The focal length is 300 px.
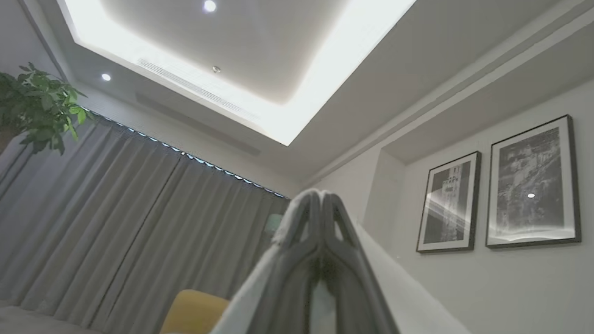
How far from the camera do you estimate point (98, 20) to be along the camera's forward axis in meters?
2.736

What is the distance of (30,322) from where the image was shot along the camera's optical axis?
2.443 meters

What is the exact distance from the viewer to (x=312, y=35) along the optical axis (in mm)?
2127

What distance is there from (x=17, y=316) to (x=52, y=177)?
1.331 metres

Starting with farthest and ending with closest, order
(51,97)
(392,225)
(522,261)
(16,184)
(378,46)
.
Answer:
(16,184) → (51,97) → (392,225) → (378,46) → (522,261)

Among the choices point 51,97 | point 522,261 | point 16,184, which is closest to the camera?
point 522,261

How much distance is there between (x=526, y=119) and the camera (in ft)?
4.900

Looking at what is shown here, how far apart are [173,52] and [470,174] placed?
2.673m

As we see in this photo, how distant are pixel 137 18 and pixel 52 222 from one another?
213.6cm

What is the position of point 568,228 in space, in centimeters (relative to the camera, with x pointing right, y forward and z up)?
(105.8, 105.0, -23.8)

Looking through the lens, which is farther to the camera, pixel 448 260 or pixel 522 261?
pixel 448 260

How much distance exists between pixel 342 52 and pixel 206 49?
3.992ft

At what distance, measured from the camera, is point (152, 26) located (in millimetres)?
2606

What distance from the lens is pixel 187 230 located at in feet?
11.311

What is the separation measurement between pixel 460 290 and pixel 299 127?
6.720 feet

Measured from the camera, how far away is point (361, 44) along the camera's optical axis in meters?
2.031

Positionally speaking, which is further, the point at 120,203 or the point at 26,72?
the point at 120,203

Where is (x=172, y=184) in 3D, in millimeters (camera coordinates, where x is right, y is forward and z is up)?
(-1439, 3544, -212)

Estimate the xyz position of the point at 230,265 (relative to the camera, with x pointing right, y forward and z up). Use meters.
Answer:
(-0.770, 3.489, -1.151)

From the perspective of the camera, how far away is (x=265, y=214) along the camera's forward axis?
3.831m

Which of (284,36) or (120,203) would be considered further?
(120,203)

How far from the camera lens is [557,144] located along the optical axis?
1253 mm

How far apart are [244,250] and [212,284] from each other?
50.8 centimetres
